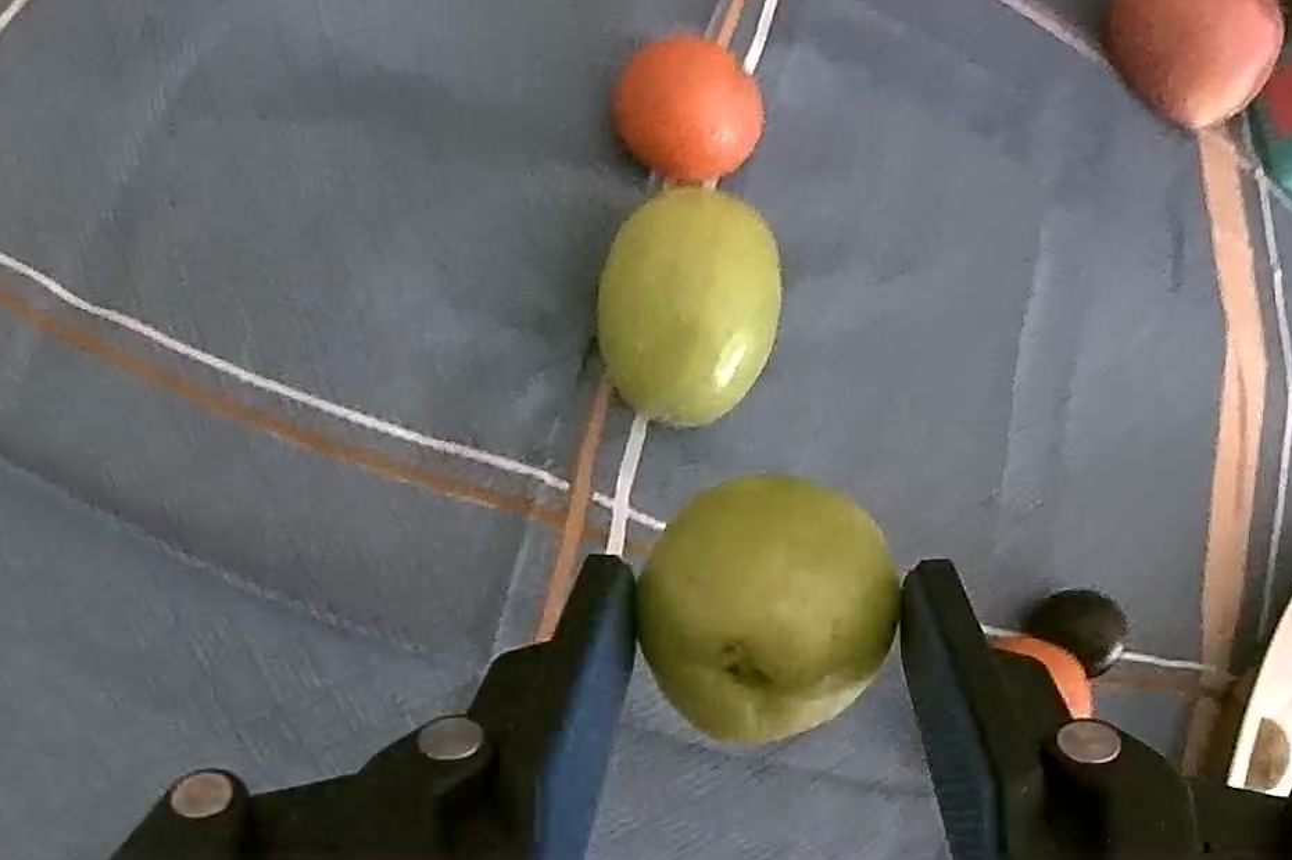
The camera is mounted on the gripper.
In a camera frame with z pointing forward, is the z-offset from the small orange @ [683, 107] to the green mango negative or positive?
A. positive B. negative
B.
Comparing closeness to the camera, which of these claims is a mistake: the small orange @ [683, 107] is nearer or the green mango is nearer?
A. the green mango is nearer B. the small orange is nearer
B.
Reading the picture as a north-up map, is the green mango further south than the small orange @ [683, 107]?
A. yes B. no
A.
